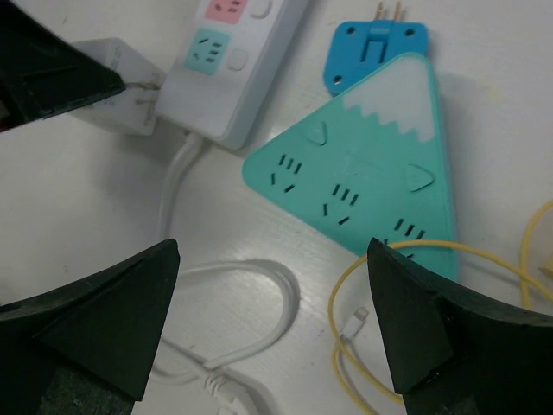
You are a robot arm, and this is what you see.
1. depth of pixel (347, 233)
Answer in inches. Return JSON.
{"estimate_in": 8.0}
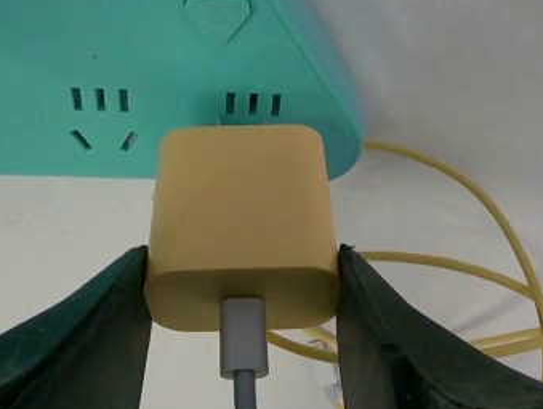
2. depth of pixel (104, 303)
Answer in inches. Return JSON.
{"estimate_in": 4.2}
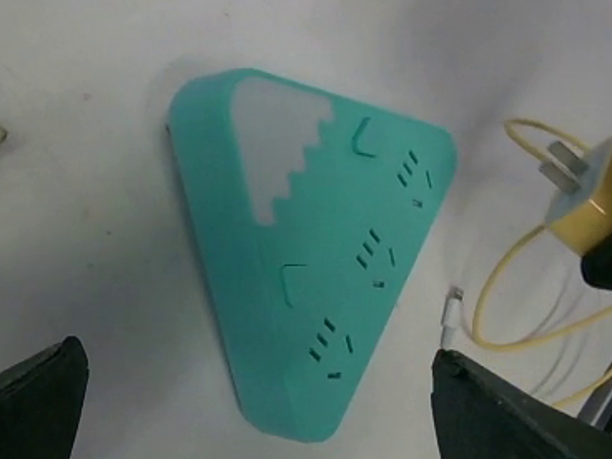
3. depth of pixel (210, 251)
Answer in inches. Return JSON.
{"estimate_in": 9.2}
